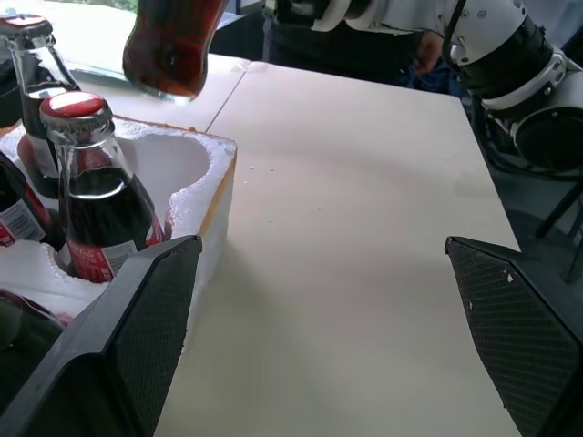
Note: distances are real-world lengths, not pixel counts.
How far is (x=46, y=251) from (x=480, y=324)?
210 mm

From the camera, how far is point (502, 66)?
0.287 meters

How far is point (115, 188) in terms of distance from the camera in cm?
18.1

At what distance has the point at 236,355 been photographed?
0.868 feet

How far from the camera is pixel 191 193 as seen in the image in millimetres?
241

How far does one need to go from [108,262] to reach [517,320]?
0.610 feet

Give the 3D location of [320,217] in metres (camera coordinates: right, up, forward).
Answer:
(0.031, 0.003, 0.384)

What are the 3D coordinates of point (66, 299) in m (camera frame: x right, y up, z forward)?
(-0.111, -0.040, 0.176)

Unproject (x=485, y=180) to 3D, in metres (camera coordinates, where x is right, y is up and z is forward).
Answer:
(0.260, 0.053, 0.477)

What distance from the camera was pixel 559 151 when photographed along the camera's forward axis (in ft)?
0.975

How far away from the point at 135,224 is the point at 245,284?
0.137 meters

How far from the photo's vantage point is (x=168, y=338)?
0.078 meters

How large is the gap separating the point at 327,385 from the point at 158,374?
0.697ft

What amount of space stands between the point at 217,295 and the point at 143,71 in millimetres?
182

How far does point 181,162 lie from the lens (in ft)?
0.905

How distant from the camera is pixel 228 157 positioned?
26.9 cm

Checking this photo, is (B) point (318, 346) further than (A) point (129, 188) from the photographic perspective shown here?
Yes

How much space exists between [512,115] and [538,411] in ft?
1.009

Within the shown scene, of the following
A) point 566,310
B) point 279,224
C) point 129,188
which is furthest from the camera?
point 279,224

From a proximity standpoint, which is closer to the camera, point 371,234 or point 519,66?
point 519,66

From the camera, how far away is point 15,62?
22.1cm

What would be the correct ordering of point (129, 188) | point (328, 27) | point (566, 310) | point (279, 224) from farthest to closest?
point (279, 224), point (328, 27), point (129, 188), point (566, 310)
